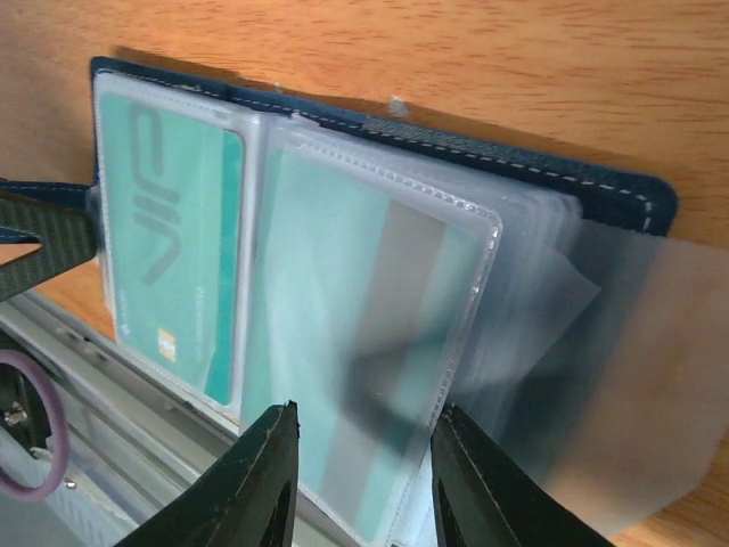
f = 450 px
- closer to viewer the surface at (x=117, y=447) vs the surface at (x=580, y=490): the surface at (x=580, y=490)
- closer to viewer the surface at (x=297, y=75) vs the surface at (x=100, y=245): the surface at (x=297, y=75)
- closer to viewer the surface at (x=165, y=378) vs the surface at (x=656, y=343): the surface at (x=656, y=343)
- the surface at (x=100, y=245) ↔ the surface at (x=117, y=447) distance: 12 centimeters
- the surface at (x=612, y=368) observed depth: 8 centimeters
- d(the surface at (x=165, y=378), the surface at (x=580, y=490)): 19 centimeters
